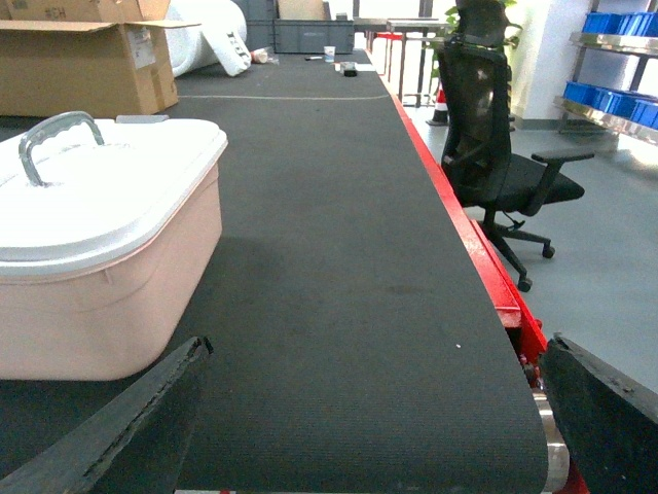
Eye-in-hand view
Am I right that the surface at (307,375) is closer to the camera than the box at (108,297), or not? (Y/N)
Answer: N
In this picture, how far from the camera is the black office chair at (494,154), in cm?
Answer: 163.0cm
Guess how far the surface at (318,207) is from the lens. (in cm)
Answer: 68.9cm
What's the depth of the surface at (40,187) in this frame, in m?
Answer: 0.333m
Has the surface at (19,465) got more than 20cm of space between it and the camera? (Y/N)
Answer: Y
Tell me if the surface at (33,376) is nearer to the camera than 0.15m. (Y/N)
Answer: N
